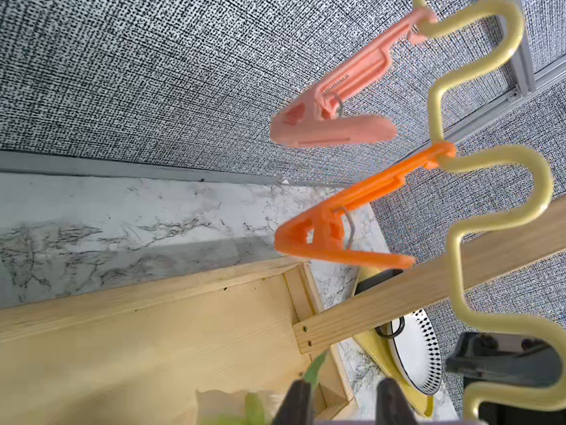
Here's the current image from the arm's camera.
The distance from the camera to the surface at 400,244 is 91.2 centimeters.
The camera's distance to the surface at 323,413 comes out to 47.8 centimeters.
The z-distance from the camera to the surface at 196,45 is 37.5 centimeters.
